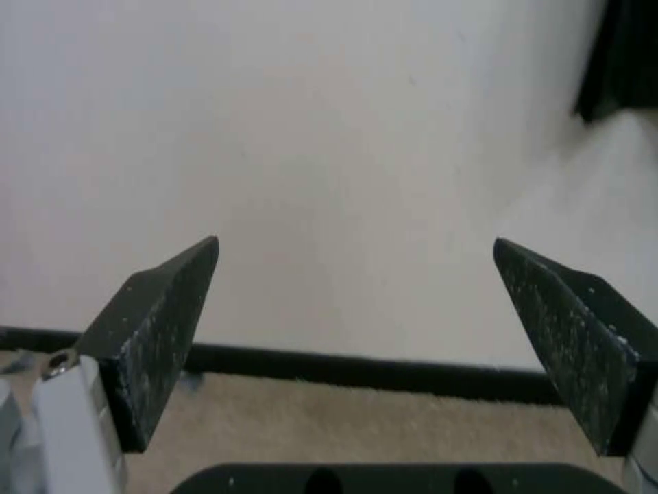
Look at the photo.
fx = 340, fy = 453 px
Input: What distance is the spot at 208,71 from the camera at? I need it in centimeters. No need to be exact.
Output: Maybe 51cm.
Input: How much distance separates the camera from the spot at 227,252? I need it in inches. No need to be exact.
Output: About 24in.
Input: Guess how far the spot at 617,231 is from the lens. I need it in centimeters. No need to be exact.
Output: The spot at 617,231 sits about 48cm away.
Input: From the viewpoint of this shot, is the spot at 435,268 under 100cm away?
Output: yes
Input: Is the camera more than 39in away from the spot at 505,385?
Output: no
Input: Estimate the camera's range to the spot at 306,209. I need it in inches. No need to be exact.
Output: About 22in.
